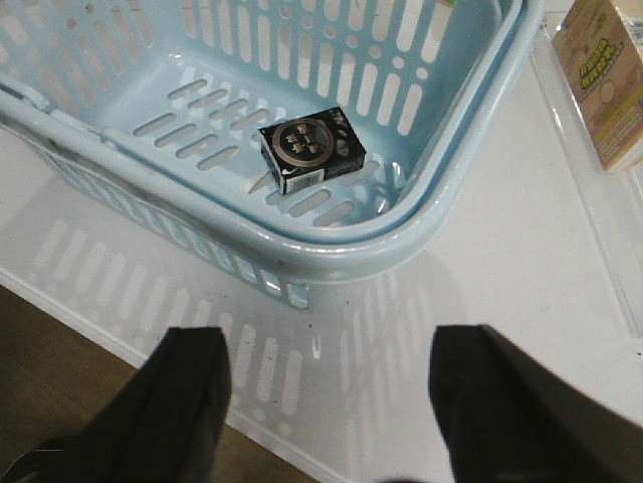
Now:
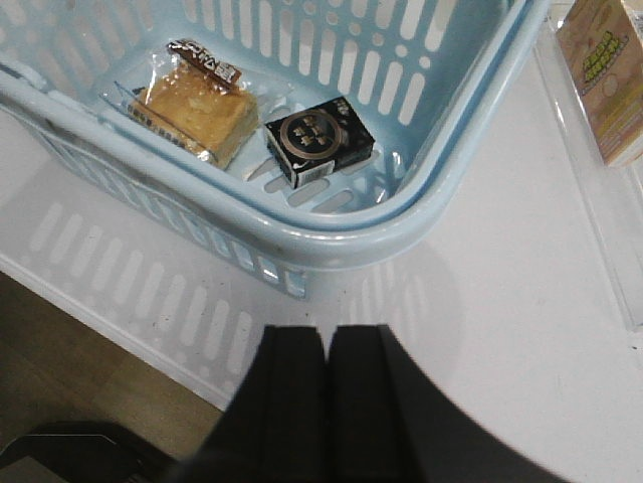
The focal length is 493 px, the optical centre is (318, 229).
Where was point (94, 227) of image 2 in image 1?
[98, 243]
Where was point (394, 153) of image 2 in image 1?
[394, 163]
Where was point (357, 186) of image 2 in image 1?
[357, 197]
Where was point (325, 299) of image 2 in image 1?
[328, 310]
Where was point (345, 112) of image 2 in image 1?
[339, 122]
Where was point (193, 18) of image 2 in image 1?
[193, 34]
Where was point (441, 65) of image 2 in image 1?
[438, 76]
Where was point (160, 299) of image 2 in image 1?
[164, 313]
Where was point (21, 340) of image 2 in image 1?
[27, 356]
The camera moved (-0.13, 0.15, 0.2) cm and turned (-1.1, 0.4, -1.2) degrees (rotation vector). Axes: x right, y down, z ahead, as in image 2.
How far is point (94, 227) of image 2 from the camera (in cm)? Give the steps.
In image 1: (98, 243)
Lens distortion: small
Corrected for the turn = (98, 243) rotated by (1.1, -0.4, 1.2) degrees = (94, 229)
Parallax in y = 229 − 227 = 2 px, too small to triangulate
Depth ≈ 38.4 cm
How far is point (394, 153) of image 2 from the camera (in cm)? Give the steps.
In image 1: (394, 163)
Lens distortion: small
Corrected for the turn = (394, 163) rotated by (1.1, -0.4, 1.2) degrees = (392, 155)
Parallax in x = 392 − 394 = -2 px, too small to triangulate
Depth ≈ 42.5 cm
